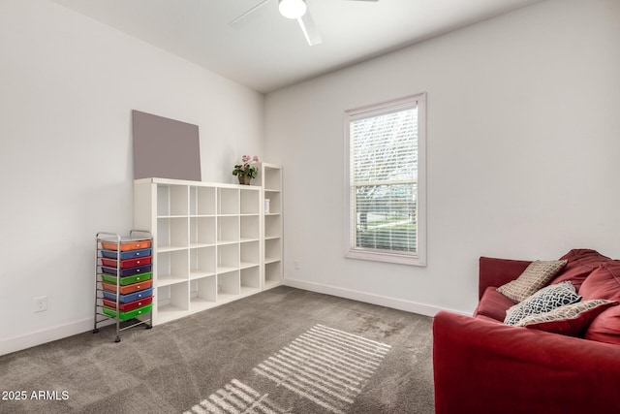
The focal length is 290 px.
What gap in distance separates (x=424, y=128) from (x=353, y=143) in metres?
0.90

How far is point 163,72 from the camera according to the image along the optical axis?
3289mm

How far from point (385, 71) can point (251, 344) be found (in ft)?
10.4

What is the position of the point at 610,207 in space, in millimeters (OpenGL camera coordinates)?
(2328, -7, -2242)

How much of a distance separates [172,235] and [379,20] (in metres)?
3.10

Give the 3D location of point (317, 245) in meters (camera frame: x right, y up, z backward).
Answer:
(0.10, -0.53, -3.96)

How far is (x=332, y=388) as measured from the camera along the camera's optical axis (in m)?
1.82

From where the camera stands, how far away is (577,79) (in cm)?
237

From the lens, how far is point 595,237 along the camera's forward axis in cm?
229

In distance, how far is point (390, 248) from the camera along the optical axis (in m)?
3.39

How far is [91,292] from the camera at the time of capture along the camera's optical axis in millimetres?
2725

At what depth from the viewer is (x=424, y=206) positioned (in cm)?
310

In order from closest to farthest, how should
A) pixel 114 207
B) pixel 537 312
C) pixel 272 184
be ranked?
pixel 537 312 → pixel 114 207 → pixel 272 184

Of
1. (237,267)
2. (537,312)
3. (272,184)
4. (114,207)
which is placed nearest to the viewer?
(537,312)

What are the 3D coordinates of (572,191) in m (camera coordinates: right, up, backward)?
(2.15, 0.13, -2.38)

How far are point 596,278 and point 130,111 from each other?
3.92 meters

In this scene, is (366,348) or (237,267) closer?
(366,348)

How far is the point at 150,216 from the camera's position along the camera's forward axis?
283cm

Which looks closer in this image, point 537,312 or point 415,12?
point 537,312

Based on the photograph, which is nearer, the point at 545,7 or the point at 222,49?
the point at 545,7

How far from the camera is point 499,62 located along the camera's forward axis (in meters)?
2.68

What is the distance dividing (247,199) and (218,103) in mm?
1344

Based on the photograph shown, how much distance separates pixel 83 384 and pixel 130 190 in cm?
181
